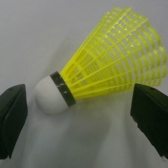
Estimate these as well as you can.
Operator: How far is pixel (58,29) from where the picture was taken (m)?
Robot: 0.165 m
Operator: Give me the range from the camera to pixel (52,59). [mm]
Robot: 141 mm
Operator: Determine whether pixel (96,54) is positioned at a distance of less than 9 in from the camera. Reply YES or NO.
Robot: YES
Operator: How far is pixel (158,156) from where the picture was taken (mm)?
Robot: 116 mm
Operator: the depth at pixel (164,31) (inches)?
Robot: 8.1 in
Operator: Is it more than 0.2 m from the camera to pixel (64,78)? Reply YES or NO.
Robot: NO
